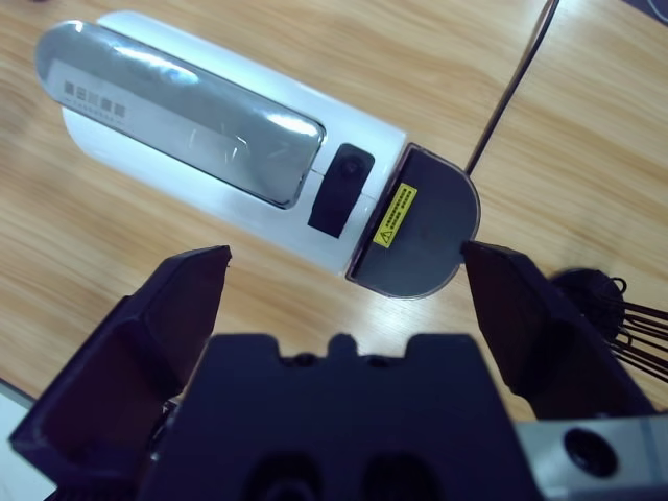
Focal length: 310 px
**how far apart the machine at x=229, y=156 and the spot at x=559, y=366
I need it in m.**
0.169 meters

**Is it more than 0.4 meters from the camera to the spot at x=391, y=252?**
Nope

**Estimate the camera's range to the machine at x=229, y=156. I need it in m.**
0.168 meters

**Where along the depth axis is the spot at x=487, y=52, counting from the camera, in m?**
0.356 meters

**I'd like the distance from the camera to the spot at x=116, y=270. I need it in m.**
0.407 meters

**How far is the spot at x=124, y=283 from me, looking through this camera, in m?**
0.407 meters

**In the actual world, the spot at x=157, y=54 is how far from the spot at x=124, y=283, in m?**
0.334 meters

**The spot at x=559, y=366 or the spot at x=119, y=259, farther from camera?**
The spot at x=119, y=259

